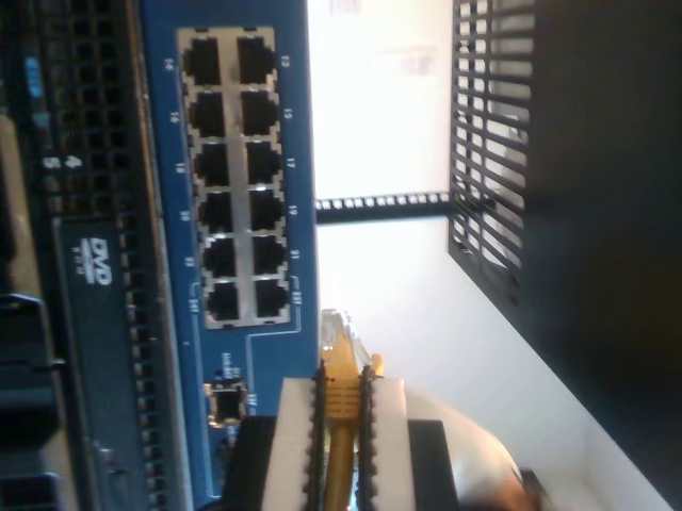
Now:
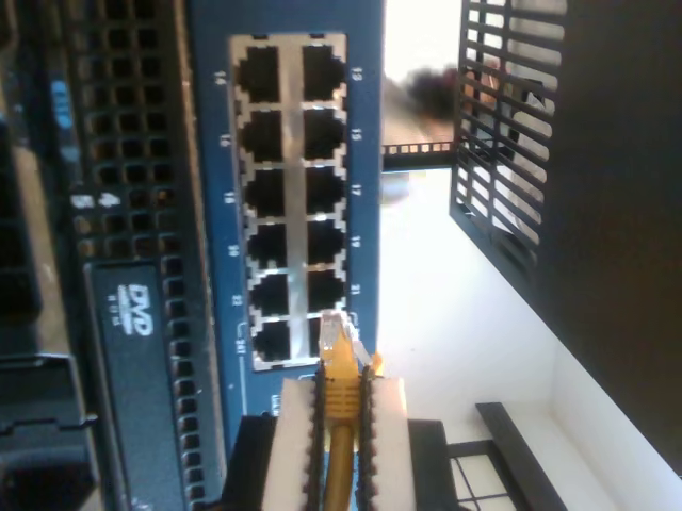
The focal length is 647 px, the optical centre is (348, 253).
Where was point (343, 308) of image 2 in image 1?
[285, 272]
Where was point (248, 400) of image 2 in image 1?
[202, 357]
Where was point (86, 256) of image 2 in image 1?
[55, 211]
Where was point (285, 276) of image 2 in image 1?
[231, 240]
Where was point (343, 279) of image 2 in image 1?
[284, 245]
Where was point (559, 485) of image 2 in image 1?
out of view
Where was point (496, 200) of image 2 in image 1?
[486, 233]
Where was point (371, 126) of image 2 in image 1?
[300, 106]
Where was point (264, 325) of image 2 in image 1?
[215, 286]
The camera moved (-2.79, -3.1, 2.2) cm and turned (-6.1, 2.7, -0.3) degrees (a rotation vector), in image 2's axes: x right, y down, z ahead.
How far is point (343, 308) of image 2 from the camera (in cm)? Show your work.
Match in image 1: (285, 272)
Lens distortion: small
Without the rotation = (285, 272) rotated by (6.1, -2.7, 0.3) degrees = (254, 202)
Parallax in y = 202 - 308 = -106 px
Pixels from centre = 202 - 253 = -51 px
Depth = (focal length · move down - pixels from centre · move ahead) / parallax = (647 · (-3.1) - (-51) · 2.2) / (-106) = (-2005.7 - (-112.2)) / (-106) = -1893.5 / (-106) = 17.9 cm
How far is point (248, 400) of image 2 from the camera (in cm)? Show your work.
Match in image 1: (202, 357)
Lens distortion: small
Without the rotation = (202, 357) rotated by (6.1, -2.7, 0.3) degrees = (171, 287)
Parallax in y = 287 - 400 = -113 px
Pixels from centre = 287 - 253 = 34 px
Depth = (focal length · move down - pixels from centre · move ahead) / parallax = (647 · (-3.1) - 34 · 2.2) / (-113) = (-2005.7 - 74.8) / (-113) = -2080.5 / (-113) = 18.4 cm
